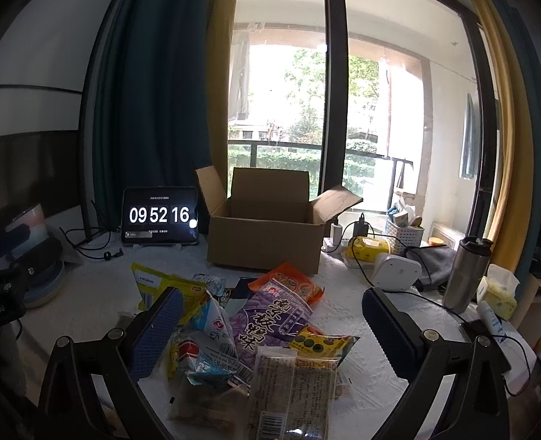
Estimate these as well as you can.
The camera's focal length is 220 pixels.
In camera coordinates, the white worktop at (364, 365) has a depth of 0.258 m.
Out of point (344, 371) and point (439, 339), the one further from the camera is point (344, 371).
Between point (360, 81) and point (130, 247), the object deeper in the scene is point (360, 81).
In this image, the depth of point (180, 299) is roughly 0.102 m.
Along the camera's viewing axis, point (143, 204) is 0.595 m out.
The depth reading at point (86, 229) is 0.560 m.
